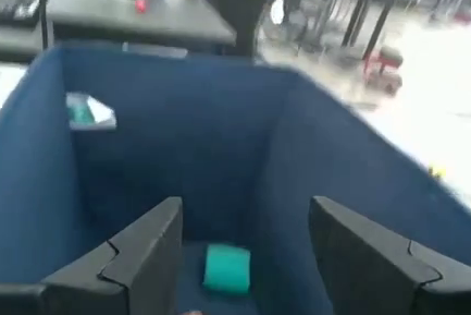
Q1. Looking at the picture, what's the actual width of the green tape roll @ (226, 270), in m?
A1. 0.051 m.

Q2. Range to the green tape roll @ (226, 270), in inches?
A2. 16.1 in.

